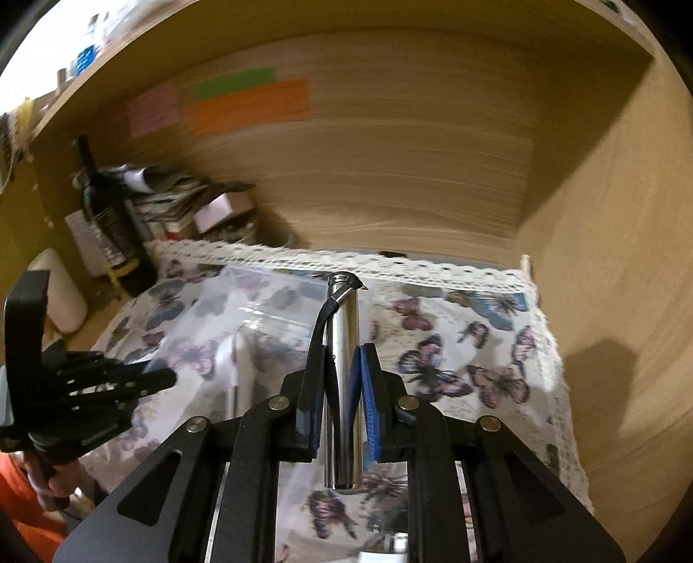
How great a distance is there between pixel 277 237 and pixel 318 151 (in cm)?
16.7

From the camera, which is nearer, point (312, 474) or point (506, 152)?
point (312, 474)

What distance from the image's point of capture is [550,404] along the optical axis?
0.629 ft

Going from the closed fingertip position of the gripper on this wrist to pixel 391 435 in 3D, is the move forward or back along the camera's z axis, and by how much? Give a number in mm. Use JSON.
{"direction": "back", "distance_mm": 59}

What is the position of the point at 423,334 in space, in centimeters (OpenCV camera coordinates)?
(9.4, 5.4, 28.7)

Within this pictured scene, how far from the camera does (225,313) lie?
32.3cm

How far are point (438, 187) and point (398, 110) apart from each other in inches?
4.82

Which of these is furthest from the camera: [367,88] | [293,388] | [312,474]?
[367,88]

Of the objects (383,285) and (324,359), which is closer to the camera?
(324,359)

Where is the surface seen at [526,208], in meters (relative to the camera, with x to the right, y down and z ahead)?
(0.269, -0.113, 0.303)

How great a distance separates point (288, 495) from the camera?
6.59 inches

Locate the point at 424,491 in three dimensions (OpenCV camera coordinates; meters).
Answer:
(0.019, 0.047, 0.045)

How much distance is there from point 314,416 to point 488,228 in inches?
15.42

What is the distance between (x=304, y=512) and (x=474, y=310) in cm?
29.0

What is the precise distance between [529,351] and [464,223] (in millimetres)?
213

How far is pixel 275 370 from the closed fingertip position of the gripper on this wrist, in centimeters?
15.6

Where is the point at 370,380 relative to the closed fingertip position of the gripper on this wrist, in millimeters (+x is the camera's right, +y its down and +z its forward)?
(10, -3, -36)

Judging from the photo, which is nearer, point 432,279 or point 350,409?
point 350,409

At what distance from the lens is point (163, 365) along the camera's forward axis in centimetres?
19.4

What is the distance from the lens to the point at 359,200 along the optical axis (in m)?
0.387

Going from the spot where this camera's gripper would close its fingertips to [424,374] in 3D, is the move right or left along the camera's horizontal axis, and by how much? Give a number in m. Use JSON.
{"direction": "right", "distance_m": 0.085}

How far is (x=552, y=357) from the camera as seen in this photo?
0.682 feet

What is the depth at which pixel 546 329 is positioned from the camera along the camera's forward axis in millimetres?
224

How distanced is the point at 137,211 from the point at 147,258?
86mm

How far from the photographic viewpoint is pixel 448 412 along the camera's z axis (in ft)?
0.712

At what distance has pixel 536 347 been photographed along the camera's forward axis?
24.5cm

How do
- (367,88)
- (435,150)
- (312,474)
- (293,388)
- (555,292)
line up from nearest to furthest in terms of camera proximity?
1. (293,388)
2. (312,474)
3. (555,292)
4. (367,88)
5. (435,150)
